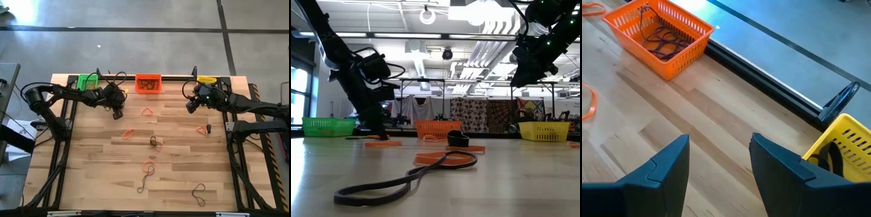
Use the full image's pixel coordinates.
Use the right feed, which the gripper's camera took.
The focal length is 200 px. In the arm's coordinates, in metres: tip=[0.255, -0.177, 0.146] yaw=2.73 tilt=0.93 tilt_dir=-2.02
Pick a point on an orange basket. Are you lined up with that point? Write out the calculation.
Orange basket: at (665, 33)
Where the gripper would land if it went straight down: (706, 191)
Gap right in the image: about -0.077 m
Gap up in the image: about 0.275 m
Image right, in the arm's axes = (cos(yaw), sin(yaw)) = (cos(2.73), sin(2.73)) = (-0.916, 0.400)
Image up, in the arm's axes = (-sin(yaw), cos(yaw)) = (-0.400, -0.916)
Move = gap right * image right + gap up * image up = -0.077 * (-0.916, 0.400) + 0.275 * (-0.400, -0.916) = (-0.039, -0.283) m
Target = tip + move = (0.255, -0.177) + (-0.039, -0.283) = (0.216, -0.460) m
Length of the move = sqrt((-0.039)^2 + (-0.283)^2) = 0.286 m
Lined up (within 0.02 m)? 0.286 >= 0.02, so no
